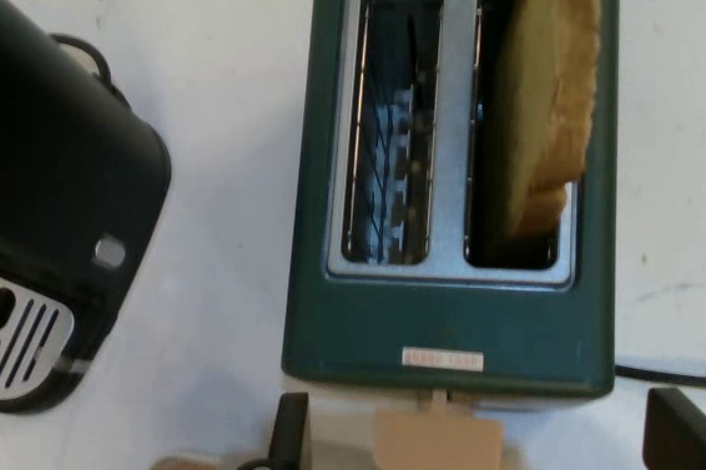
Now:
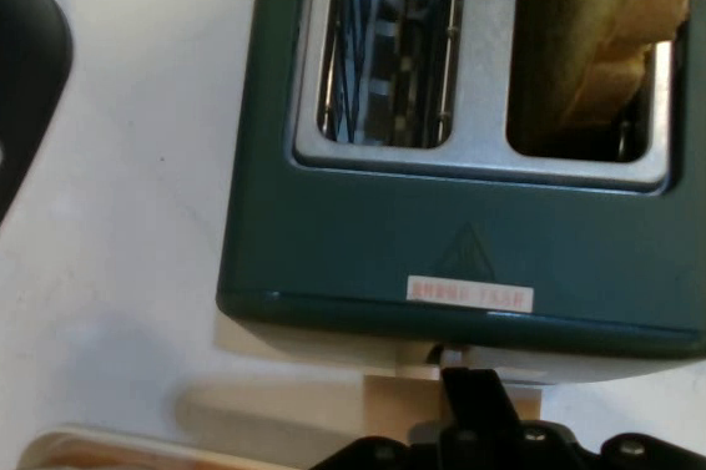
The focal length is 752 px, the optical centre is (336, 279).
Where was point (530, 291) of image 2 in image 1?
[481, 354]
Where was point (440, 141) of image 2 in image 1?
[423, 257]
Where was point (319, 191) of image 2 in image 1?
[345, 294]
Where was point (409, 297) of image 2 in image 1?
[403, 362]
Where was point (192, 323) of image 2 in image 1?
[267, 372]
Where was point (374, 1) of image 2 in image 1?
[395, 122]
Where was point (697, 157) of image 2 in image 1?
[592, 263]
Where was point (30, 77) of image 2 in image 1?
[142, 193]
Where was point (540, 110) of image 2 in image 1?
[496, 227]
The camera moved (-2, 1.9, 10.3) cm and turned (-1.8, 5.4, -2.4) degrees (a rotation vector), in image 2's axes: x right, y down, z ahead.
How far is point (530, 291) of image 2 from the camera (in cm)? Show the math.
In image 1: (481, 354)
Lens distortion: small
With the camera's turn undone = (481, 354) rotated by (1.8, -5.4, 2.4) degrees = (406, 334)
Parallax in x = 406 - 530 = -124 px
Pixels from centre = 406 - 336 = 70 px
Depth = (focal length * move right - pixels from centre * move ahead) / parallax = (752 * (-2) - 70 * 10.3) / (-124) = (-1504 - 721) / (-124) = -2225 / (-124) = 17.9 cm
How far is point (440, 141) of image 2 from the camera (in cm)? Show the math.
In image 1: (423, 257)
Lens distortion: small
With the camera's turn undone = (423, 257) rotated by (1.8, -5.4, 2.4) degrees = (353, 236)
Parallax in y = 236 - 141 = 95 px
Pixels from centre = 236 - 279 = -43 px
Depth = (focal length * move down - pixels from centre * move ahead) / parallax = (752 * 1.9 - (-43) * 10.3) / 95 = (1428.8 - (-442.9)) / 95 = 1871.7 / 95 = 19.7 cm
